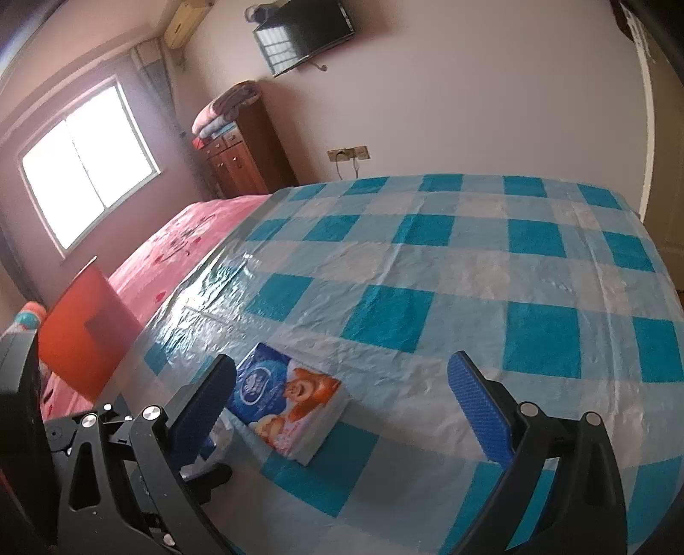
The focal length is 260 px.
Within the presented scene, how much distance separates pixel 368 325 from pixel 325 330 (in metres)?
0.033

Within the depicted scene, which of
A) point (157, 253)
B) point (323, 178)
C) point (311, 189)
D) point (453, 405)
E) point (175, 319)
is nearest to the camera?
point (453, 405)

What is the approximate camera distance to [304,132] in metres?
1.681

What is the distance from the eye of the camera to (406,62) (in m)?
0.934

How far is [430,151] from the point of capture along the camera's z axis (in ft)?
4.129

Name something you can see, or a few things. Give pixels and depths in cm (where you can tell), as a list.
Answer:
- pink bed (171,252): 86.5 cm
- wooden cabinet (243,153): 179.0 cm
- red bin (85,337)

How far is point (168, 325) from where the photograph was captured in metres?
0.272

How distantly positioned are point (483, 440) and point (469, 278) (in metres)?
0.141

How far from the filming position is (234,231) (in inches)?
15.38

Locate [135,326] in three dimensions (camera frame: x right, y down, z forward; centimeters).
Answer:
(-34.1, 7.2, 32.6)

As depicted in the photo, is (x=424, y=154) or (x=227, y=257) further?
(x=424, y=154)

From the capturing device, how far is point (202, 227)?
0.920 meters

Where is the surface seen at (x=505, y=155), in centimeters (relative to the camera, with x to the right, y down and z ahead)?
(78.3, -62.0, 100.3)

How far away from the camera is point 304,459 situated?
119 mm

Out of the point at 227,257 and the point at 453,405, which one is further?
the point at 227,257

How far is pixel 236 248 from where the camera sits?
358 mm

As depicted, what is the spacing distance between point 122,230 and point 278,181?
1.735 metres

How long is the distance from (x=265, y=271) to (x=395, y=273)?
14.6 centimetres
